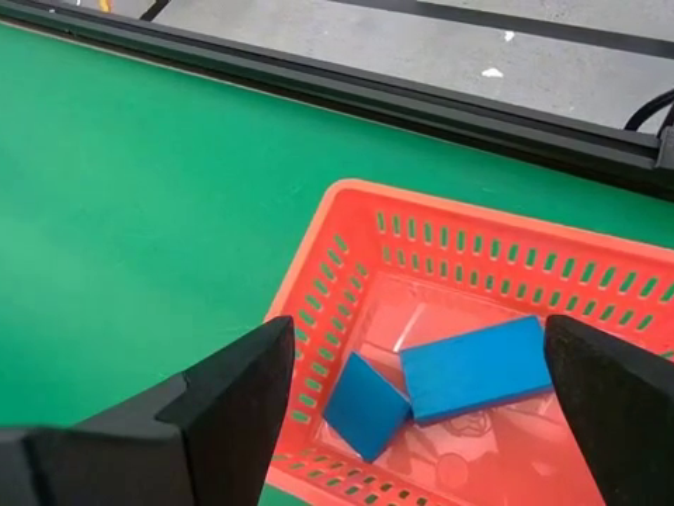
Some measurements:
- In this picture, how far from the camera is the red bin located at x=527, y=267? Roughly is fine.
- 0.17 m
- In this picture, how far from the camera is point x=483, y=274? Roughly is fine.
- 0.19 m
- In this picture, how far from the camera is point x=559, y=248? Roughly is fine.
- 0.16 m
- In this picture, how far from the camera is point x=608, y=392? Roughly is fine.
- 0.08 m
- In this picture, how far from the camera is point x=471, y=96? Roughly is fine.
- 0.25 m
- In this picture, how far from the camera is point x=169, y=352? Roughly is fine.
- 0.23 m
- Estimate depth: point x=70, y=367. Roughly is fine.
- 0.24 m
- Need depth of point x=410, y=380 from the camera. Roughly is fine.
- 0.18 m
